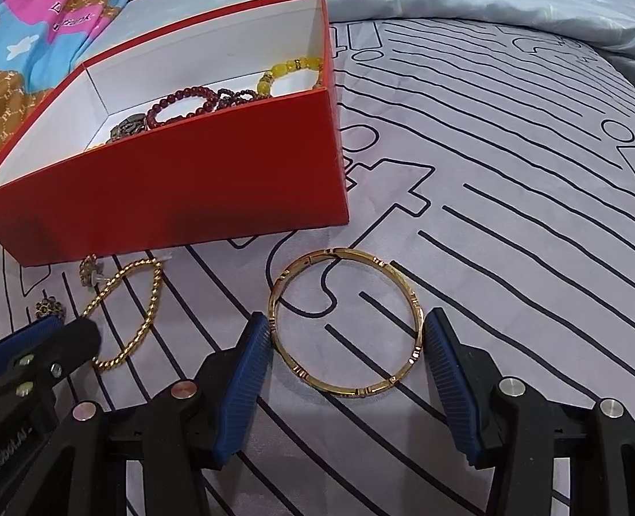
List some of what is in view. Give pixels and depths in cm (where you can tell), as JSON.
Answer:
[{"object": "lilac black-striped cover", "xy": [548, 249], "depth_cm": 12.9}, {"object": "gold bangle", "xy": [347, 320]}]

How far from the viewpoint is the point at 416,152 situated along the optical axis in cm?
17.7

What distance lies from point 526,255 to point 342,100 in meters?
0.15

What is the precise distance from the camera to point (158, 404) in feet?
0.24

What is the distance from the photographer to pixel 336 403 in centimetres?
11.6

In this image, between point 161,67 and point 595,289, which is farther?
point 161,67

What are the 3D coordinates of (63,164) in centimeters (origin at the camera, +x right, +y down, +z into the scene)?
(-10.9, -3.7, 11.9)

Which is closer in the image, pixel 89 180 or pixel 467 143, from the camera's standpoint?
pixel 89 180

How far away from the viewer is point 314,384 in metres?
0.12

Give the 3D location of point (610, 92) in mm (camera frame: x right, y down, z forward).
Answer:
(233, -129, 189)

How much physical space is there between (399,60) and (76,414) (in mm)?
290

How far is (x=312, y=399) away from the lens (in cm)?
11.8

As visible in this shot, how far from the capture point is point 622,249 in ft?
0.39

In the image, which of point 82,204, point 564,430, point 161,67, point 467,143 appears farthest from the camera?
point 161,67

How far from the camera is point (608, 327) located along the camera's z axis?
10.3 centimetres

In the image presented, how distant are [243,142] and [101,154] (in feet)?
0.20

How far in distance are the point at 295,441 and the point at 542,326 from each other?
0.10m

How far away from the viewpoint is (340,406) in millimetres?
115
